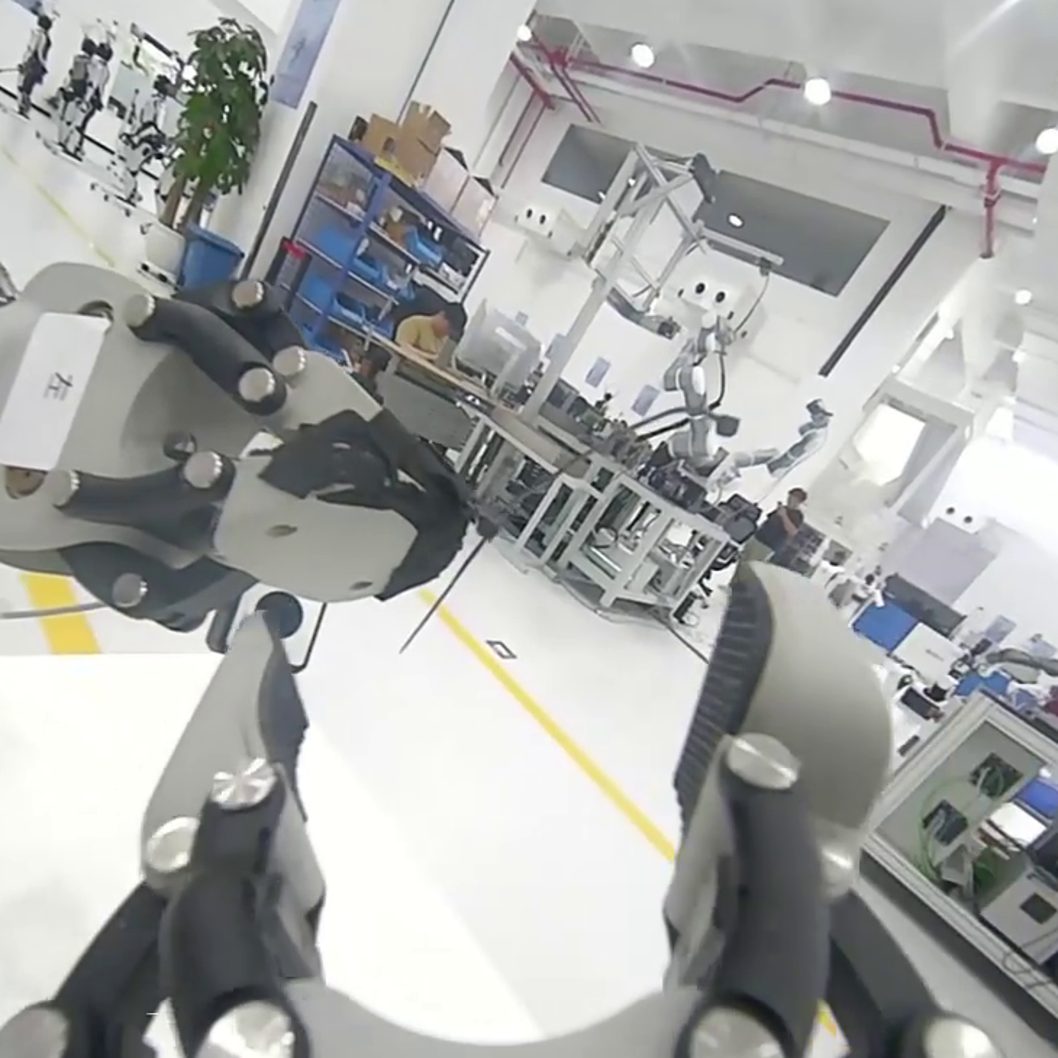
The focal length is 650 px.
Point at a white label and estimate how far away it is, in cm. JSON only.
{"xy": [65, 341], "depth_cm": 14.8}
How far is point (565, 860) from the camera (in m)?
1.83
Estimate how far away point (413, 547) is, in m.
0.15
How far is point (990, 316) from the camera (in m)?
5.51
